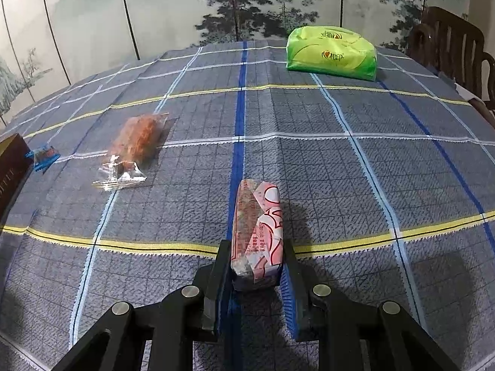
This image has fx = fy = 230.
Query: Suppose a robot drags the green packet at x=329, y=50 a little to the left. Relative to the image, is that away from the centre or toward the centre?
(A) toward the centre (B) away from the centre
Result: A
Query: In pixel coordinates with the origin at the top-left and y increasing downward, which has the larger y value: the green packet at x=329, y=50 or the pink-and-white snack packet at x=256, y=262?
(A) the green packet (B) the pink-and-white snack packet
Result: B
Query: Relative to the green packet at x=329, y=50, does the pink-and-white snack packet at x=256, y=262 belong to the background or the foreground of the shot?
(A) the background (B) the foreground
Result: B
